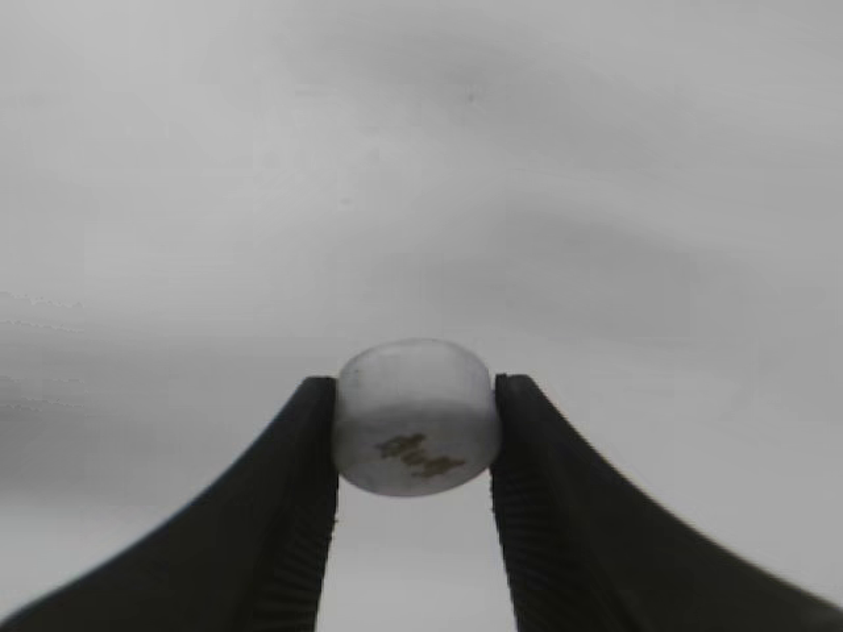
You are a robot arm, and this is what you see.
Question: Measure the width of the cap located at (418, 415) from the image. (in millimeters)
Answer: I'd put it at 26 millimeters.

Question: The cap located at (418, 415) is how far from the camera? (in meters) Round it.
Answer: Looks like 0.10 meters.

